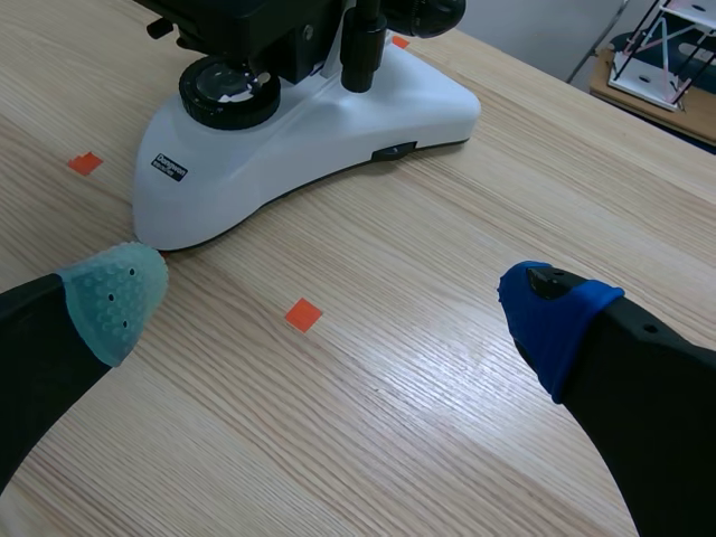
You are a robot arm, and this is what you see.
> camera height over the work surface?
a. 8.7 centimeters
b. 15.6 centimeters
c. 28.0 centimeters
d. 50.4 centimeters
c.
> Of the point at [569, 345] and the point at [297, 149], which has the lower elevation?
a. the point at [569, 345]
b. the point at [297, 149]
b.
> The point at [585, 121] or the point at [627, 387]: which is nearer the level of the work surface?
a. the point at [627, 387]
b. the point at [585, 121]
b.
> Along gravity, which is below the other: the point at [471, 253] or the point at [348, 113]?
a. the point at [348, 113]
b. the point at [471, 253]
b.
